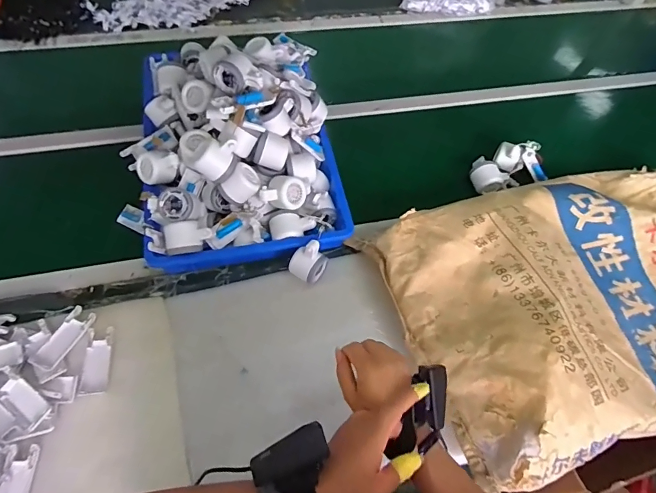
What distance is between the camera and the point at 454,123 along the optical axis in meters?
0.956

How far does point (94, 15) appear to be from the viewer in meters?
1.050

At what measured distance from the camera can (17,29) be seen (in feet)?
3.309

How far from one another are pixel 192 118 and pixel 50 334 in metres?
0.453

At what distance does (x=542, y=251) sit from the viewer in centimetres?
68.4

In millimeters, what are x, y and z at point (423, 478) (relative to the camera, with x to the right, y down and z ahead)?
(101, 246, 424)

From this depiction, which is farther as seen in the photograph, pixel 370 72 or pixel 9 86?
pixel 370 72

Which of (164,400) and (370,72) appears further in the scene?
(370,72)

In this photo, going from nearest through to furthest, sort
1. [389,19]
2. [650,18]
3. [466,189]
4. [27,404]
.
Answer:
1. [27,404]
2. [466,189]
3. [389,19]
4. [650,18]

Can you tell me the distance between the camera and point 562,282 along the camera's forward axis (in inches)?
25.84

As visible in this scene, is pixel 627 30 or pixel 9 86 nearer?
pixel 9 86

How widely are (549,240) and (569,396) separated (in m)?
0.272

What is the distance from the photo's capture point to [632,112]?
127.8cm

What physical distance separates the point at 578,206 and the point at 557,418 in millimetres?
431

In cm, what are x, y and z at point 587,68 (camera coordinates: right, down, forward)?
(98.8, -67.7, 152.3)

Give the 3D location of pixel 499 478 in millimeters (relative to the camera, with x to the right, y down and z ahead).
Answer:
(230, 310, 536)

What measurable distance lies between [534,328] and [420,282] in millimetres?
183

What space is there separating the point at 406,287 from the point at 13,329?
0.649 m

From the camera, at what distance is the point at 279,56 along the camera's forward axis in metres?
0.876

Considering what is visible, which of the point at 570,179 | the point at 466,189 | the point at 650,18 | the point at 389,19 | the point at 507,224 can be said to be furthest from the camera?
the point at 650,18

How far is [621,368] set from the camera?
618 mm

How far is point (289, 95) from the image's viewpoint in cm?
75.1

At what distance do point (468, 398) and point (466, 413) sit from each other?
21 mm
